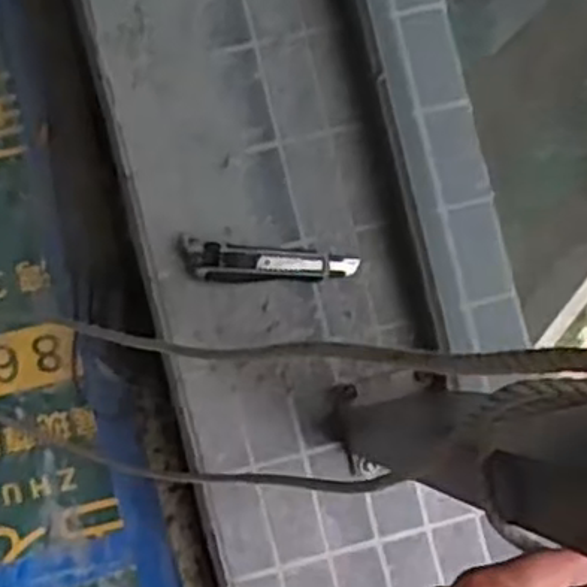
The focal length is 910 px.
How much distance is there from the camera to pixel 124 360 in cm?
99.6

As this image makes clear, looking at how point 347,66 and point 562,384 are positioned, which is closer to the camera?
point 562,384

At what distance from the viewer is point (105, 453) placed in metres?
0.994

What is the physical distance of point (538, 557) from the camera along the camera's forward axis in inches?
16.95

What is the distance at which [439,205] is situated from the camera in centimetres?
88.4

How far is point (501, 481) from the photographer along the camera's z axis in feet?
1.526

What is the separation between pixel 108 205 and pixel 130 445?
0.882 feet

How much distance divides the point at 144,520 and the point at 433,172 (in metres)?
0.481

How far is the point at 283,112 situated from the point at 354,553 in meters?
0.429

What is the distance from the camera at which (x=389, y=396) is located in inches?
33.73

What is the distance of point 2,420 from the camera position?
97.4cm

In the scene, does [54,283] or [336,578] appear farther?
[54,283]

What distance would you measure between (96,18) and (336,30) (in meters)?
0.229

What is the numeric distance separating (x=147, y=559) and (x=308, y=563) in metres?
0.213

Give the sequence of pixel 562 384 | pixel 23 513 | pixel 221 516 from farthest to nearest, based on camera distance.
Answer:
pixel 23 513 > pixel 221 516 > pixel 562 384

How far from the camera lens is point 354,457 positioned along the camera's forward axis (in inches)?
33.72

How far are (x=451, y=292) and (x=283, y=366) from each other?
0.179 metres

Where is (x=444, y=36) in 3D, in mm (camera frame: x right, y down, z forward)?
(145, -247, 891)

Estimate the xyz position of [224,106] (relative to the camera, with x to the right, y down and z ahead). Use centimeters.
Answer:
(-6.6, -17.9, 88.0)

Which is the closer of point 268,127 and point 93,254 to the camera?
point 268,127

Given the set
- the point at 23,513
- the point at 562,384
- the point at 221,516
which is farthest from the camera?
the point at 23,513

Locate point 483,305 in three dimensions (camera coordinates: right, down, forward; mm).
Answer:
(182, 12, 876)

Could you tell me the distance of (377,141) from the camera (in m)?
0.882
